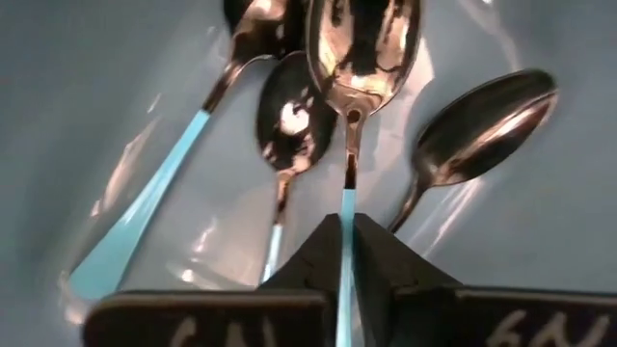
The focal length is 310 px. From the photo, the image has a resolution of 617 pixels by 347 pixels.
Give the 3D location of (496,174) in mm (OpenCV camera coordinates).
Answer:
(94, 0, 157)

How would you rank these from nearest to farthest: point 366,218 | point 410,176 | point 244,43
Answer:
point 366,218, point 244,43, point 410,176

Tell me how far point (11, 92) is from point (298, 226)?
0.428ft

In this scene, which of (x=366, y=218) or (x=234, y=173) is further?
(x=234, y=173)

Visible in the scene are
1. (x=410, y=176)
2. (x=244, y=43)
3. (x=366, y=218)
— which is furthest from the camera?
(x=410, y=176)

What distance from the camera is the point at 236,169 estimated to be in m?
0.147

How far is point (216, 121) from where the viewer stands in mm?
140

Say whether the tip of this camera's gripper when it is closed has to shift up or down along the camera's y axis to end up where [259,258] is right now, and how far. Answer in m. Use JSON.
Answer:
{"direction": "down", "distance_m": 0.024}

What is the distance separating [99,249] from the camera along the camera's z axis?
0.488ft

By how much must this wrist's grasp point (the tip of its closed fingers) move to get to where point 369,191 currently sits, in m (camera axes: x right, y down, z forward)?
(0.019, -0.010, 0.046)

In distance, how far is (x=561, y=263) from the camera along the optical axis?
0.467 ft

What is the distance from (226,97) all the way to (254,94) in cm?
1.3

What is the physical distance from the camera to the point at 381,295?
66mm

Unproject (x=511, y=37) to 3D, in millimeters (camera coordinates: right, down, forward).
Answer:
(95, -65, 147)

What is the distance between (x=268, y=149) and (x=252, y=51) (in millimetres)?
41

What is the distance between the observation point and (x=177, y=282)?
158mm

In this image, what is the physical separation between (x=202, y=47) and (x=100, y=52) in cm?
4.1

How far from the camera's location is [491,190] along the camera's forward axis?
15.7 cm

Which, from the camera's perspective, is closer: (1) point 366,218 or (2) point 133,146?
(1) point 366,218

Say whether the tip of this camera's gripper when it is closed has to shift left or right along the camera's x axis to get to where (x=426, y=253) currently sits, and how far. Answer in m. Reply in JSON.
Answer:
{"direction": "right", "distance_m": 0.048}

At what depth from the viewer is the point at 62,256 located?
0.476 ft

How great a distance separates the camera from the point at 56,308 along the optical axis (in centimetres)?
14.7

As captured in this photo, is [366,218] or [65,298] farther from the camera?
[65,298]

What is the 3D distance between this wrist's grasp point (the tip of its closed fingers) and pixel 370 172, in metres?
0.052

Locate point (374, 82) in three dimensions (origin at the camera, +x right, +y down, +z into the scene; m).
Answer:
(0.021, -0.030, 0.103)

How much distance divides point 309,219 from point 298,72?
7.0 centimetres
